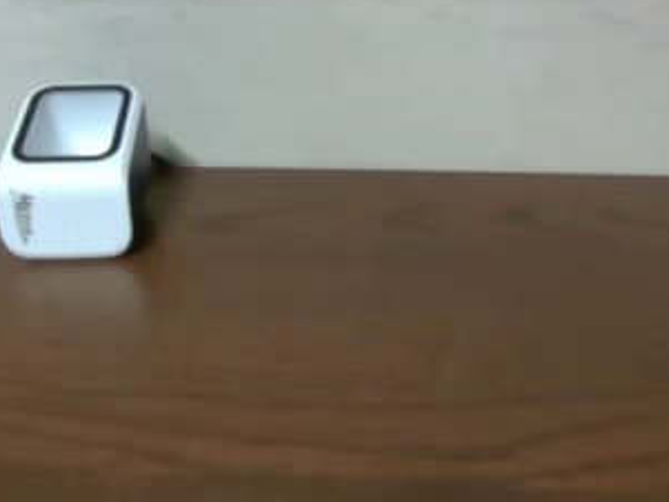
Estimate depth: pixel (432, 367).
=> Pixel (432, 367) sits about 38.4 centimeters away.
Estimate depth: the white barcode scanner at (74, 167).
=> The white barcode scanner at (74, 167) sits about 45.8 centimeters away.
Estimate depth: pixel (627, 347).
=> Pixel (627, 347) sits about 39.8 centimeters away.
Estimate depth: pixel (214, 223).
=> Pixel (214, 223) sits about 53.1 centimeters away.
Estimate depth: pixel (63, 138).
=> Pixel (63, 138) sits about 48.8 centimeters away.
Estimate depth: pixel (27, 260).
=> Pixel (27, 260) sits about 48.7 centimeters away.
